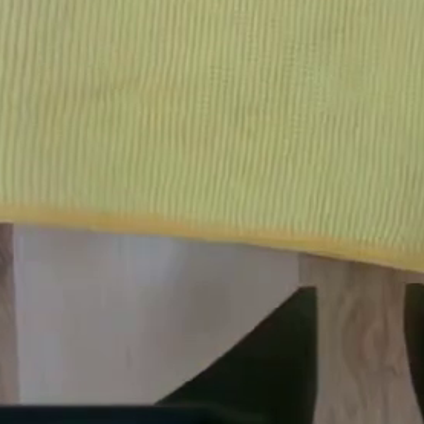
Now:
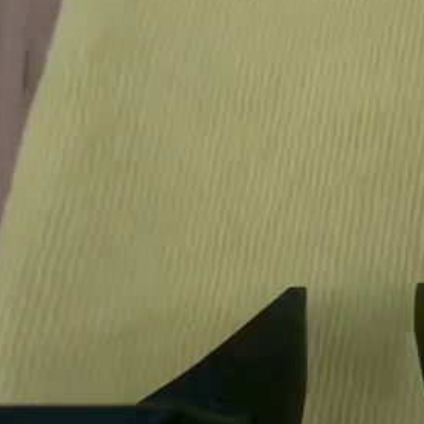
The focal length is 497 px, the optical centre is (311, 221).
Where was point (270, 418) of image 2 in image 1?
on the gripper
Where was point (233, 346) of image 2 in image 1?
on the gripper
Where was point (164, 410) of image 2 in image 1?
on the gripper
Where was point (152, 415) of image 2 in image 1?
on the gripper
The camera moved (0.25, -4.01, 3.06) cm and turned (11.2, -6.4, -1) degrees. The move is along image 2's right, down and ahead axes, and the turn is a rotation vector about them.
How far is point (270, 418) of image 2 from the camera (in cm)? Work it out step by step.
Match in image 1: it moves with the camera, so can't triangulate
Estimated depth: about 6.5 cm
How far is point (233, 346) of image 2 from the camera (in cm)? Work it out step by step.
Match in image 1: it moves with the camera, so can't triangulate
Estimated depth: about 7.5 cm
